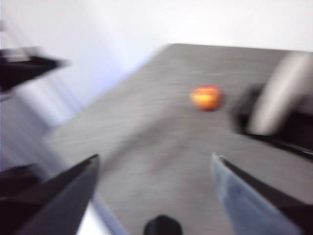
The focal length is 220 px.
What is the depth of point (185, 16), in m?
0.963
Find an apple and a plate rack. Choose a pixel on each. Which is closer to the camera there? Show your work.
Apple: at (206, 97), depth ≈ 61.4 cm
Plate rack: at (293, 127), depth ≈ 50.5 cm
Comparison: 50.5 < 61.4
Answer: plate rack
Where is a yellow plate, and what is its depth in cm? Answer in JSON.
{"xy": [278, 93], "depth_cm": 37.8}
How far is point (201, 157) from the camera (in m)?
0.541
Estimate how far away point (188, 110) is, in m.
0.687
